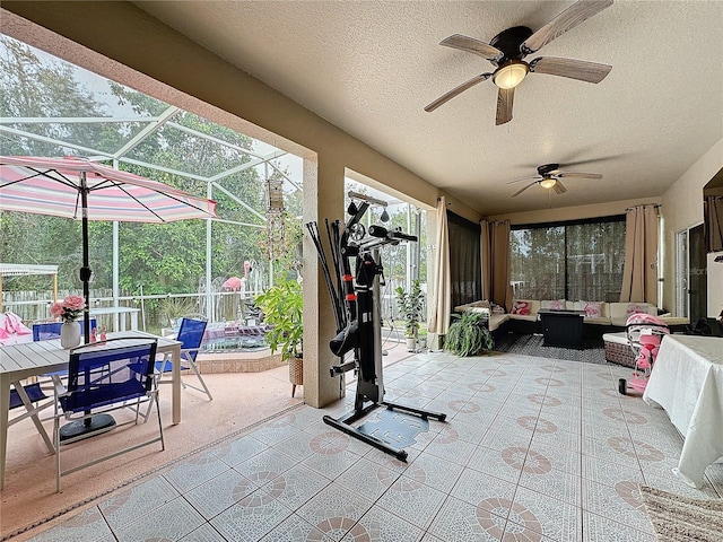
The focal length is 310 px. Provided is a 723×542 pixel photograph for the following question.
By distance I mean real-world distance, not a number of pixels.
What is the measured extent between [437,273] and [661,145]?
3001mm

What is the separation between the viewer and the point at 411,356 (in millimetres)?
4676

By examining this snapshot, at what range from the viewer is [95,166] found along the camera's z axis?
2203 mm

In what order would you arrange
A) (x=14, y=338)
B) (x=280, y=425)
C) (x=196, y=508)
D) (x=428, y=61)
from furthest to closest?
(x=14, y=338), (x=280, y=425), (x=428, y=61), (x=196, y=508)

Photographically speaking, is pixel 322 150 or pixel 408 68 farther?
pixel 322 150

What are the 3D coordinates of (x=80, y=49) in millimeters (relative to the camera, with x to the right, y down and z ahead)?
(-1385, -1095, 1506)

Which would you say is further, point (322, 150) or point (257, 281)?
point (257, 281)

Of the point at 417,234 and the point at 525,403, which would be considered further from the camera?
the point at 417,234

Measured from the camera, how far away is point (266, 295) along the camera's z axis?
3271 millimetres

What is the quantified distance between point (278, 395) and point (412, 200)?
3117 mm

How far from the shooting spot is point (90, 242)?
571cm

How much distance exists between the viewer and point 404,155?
371cm

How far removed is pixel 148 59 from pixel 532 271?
7437 millimetres

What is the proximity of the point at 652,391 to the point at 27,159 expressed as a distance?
15.9ft

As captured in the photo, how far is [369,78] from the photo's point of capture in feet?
7.32

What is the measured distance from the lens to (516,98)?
2.57 meters

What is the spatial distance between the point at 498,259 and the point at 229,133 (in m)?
6.42

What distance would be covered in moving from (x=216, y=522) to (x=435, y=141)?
3.57 meters

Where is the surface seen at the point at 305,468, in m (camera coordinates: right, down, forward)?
(-0.35, 1.25, 1.93)

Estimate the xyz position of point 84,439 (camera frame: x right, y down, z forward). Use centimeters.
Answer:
(-205, 125, 226)

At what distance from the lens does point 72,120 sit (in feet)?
11.3

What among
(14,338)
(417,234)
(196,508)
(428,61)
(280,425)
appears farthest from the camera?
(417,234)

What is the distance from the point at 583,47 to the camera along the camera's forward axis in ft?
6.39
